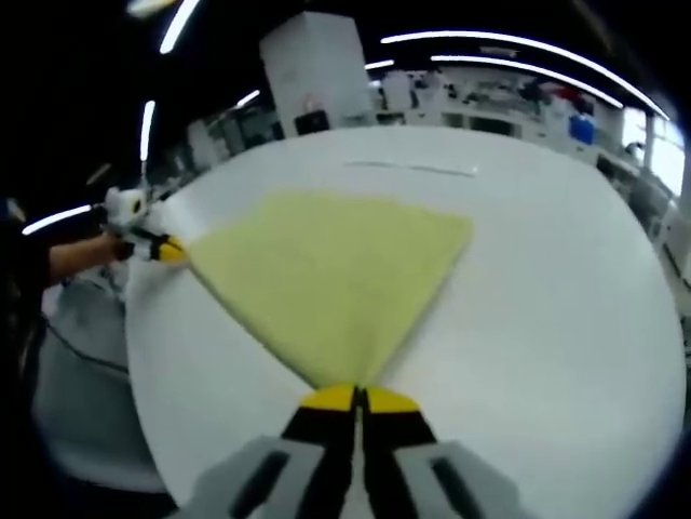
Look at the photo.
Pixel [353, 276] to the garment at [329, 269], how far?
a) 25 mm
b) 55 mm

a

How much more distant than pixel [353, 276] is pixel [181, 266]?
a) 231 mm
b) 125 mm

b

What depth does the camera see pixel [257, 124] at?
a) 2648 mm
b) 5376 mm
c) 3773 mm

c

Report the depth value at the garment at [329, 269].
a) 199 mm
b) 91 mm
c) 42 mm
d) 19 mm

a

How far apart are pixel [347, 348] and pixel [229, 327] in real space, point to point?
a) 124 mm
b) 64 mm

a

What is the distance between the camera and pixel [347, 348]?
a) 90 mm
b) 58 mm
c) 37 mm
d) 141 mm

d

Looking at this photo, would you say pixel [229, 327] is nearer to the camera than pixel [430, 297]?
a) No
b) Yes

a

